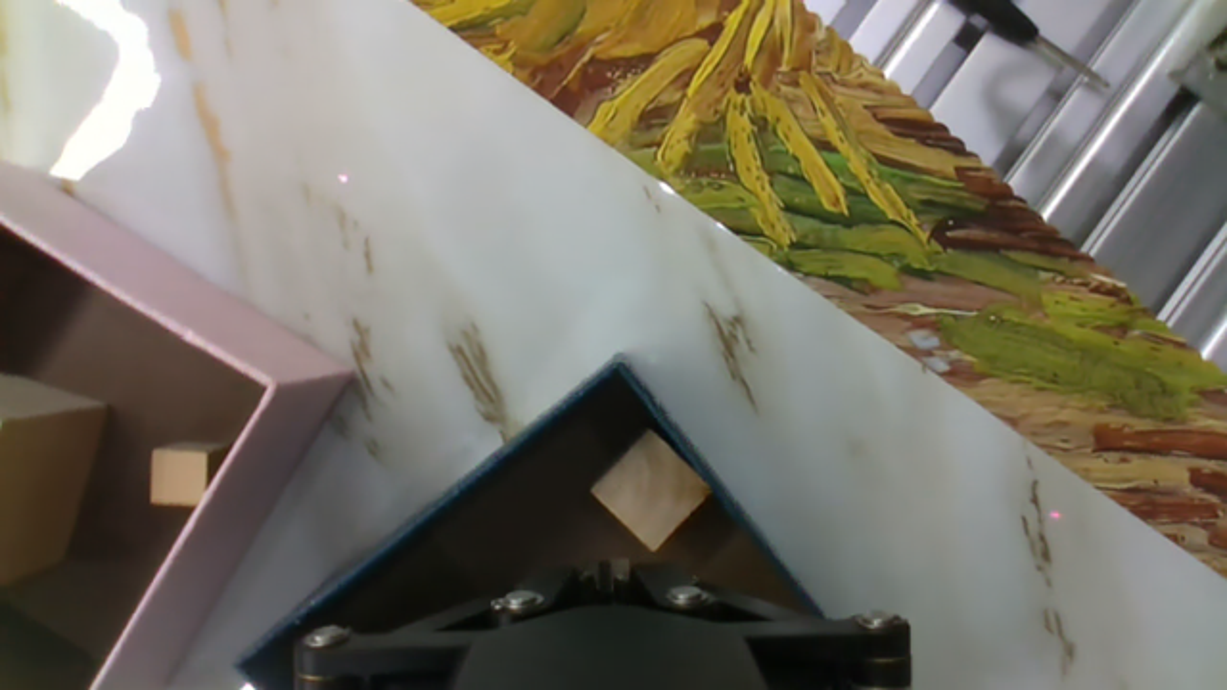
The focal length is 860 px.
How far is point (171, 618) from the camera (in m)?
0.285
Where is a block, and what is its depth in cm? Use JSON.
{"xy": [52, 420], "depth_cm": 29.2}
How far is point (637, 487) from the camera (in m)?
0.295
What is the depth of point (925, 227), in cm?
32.6
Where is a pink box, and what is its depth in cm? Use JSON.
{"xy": [48, 219], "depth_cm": 28.0}
